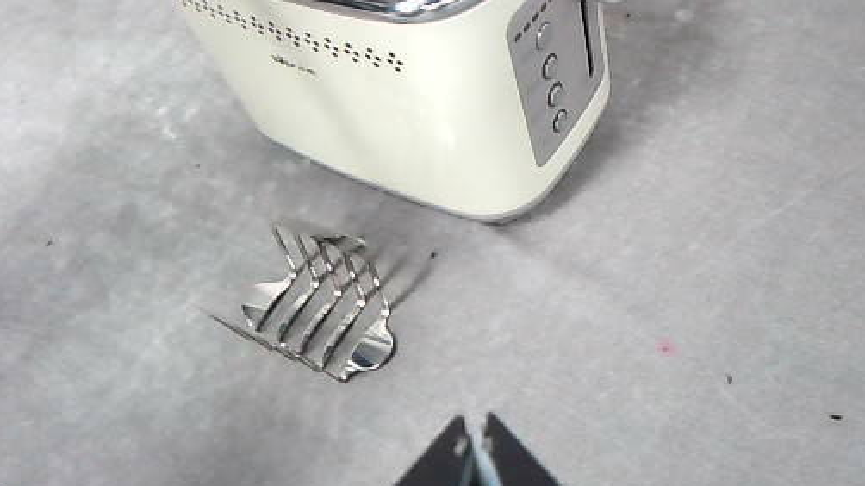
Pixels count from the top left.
the toaster along-axis offset from fingertips:
26.8 centimetres
fingertip-to-toaster lateral offset:
Left: 3.4 centimetres
in-hand camera vertical offset from the tool axis to the toaster:
Up: 5.4 centimetres
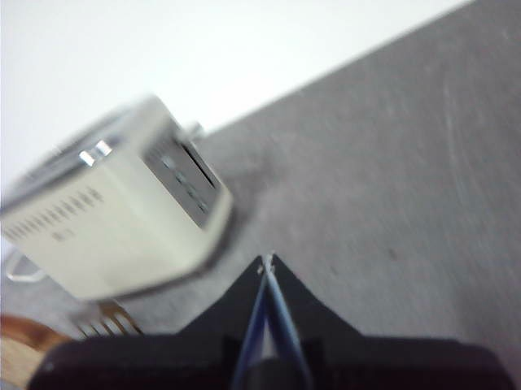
the toaster along-axis offset from fingertips:
23.4 centimetres
fingertip-to-toaster lateral offset:
Left: 14.6 centimetres
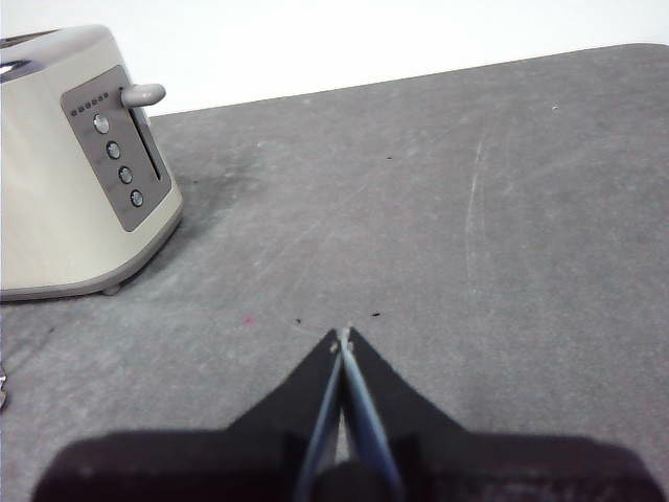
the toaster along-axis offset from fingertips:
22.6 centimetres
fingertip-to-toaster lateral offset:
Left: 18.0 centimetres
